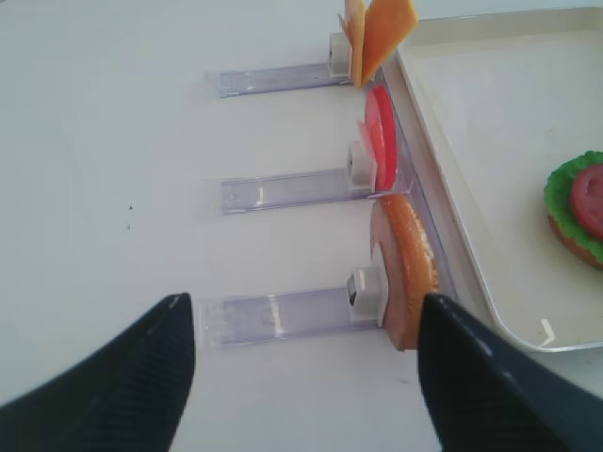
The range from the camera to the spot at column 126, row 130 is 44.7cm.
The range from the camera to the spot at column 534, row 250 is 35.6cm.
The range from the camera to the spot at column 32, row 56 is 52.2cm.
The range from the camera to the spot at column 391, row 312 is 28.0cm.
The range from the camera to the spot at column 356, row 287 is 29.7cm.
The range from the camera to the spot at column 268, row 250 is 36.2cm.
